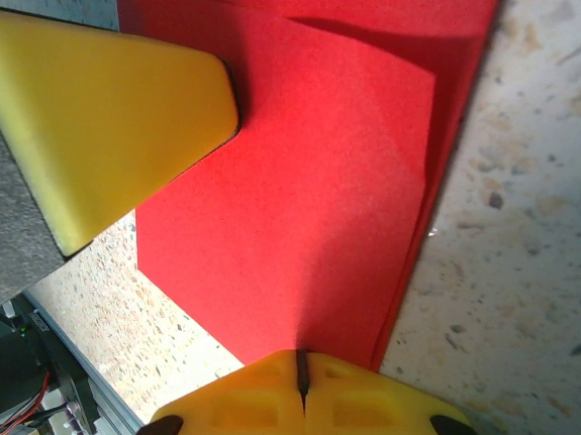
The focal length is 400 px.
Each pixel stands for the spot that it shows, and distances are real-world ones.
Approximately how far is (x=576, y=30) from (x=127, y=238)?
14.7 centimetres

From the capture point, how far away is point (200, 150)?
7.4cm

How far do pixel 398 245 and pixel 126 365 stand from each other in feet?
0.652

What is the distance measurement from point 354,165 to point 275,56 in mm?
24

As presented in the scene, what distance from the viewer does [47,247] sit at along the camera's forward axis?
62 mm

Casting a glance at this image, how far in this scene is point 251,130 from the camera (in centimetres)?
8.1

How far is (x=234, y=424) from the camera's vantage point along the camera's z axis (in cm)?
6.9

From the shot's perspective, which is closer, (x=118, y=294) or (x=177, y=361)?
(x=177, y=361)

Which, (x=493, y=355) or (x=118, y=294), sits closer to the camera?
(x=493, y=355)

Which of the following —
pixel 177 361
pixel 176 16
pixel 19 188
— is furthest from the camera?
pixel 177 361

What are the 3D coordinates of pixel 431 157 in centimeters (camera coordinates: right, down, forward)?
(2.0, -0.8, 5.6)

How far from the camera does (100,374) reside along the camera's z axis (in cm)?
27.6

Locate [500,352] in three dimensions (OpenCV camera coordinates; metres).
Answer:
(0.031, 0.020, 0.057)

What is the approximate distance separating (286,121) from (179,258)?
0.225 ft

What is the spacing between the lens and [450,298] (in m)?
0.061

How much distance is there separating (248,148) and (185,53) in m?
0.022

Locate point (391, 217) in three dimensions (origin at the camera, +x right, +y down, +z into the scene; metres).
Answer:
(0.016, 0.000, 0.064)

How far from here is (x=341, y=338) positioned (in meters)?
0.080

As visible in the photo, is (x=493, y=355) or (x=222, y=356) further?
(x=222, y=356)

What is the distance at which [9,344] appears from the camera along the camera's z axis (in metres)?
0.350

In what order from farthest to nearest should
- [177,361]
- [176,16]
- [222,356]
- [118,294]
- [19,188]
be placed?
[118,294], [177,361], [222,356], [176,16], [19,188]

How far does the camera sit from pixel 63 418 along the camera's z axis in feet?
1.304

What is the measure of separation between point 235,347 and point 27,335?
1.108ft
